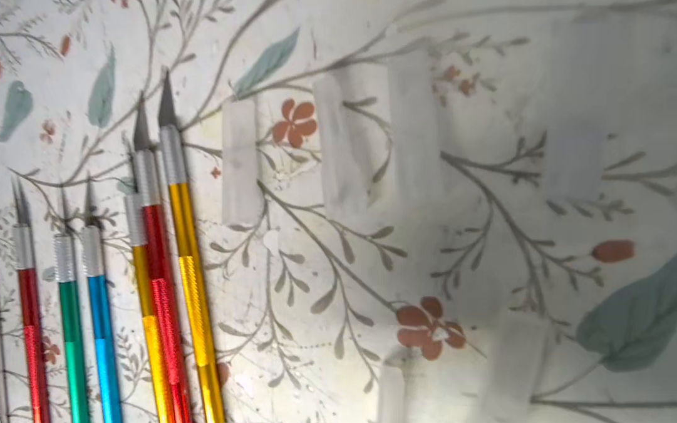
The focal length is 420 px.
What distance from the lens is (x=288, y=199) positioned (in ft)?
0.48

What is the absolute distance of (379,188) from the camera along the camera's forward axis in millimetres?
140

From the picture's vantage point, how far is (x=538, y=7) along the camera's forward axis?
5.08 inches

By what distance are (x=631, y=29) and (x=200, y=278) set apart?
14.1 centimetres

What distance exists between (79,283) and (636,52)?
20.8 cm

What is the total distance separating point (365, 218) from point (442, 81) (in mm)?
43

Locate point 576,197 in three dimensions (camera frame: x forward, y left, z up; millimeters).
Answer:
(127, -60, 2)

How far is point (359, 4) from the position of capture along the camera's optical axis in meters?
0.14

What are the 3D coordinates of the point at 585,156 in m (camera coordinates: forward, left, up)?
(0.127, -0.061, 0.012)

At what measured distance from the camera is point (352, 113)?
0.465 ft

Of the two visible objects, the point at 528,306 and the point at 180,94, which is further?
the point at 180,94

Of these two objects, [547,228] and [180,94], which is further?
[180,94]

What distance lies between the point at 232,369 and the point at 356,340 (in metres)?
0.05

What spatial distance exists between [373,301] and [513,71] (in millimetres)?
72

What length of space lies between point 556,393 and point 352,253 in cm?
6.6

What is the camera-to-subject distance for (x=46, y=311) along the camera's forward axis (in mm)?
182

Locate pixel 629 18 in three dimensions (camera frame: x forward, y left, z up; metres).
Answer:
(0.124, -0.068, 0.042)

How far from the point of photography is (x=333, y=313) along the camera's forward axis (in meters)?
0.14

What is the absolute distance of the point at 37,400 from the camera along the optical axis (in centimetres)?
17.8

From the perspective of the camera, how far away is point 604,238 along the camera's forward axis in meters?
0.13
